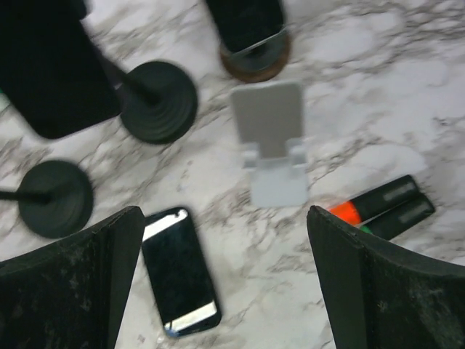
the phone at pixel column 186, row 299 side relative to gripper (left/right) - Left.
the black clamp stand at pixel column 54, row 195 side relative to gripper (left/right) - Left.
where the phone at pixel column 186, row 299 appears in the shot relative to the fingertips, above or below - Below.
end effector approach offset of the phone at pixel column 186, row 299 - 2.6 cm.
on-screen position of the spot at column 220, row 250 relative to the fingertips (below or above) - Below.
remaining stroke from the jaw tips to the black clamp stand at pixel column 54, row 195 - 14.1 cm.
